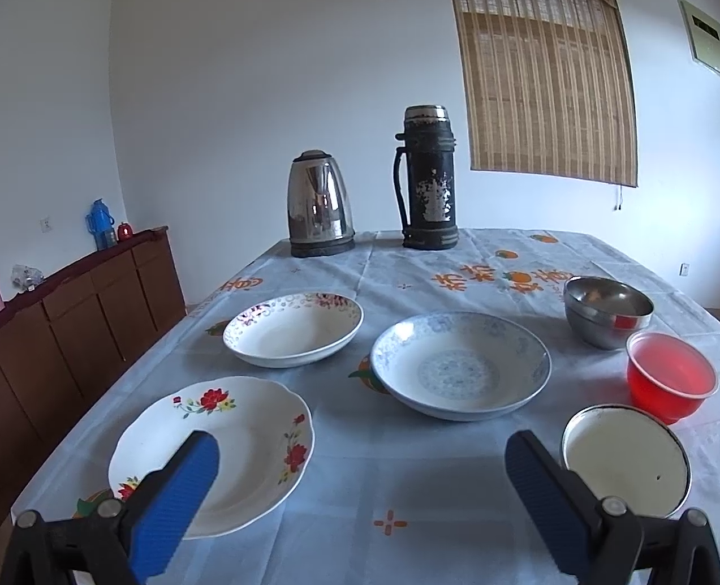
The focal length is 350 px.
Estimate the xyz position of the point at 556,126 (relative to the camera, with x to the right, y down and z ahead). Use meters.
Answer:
(1.177, -1.052, 1.690)

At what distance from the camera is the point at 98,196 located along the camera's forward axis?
2.03 m

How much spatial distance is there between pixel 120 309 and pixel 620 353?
2.40 metres

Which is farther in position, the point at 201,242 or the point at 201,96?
the point at 201,242

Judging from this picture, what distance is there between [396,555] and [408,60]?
7.116 feet

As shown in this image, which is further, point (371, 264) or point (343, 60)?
point (343, 60)

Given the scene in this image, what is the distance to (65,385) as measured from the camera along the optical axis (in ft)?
4.38

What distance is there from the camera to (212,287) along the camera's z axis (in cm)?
246.0

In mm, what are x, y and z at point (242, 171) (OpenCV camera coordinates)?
(-762, -808, 2088)

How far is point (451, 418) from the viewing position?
25.5 cm

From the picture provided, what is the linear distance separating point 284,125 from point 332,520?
2.16 metres

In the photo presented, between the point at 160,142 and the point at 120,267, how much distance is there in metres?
0.97

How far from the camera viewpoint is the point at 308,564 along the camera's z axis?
16.1 cm

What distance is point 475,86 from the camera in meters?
1.71

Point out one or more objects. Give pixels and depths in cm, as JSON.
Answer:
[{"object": "table", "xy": [371, 559], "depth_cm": 16.4}]

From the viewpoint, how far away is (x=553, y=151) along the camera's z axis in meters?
1.76

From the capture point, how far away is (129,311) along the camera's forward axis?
6.320 ft

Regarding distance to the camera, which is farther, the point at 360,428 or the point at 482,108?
the point at 482,108
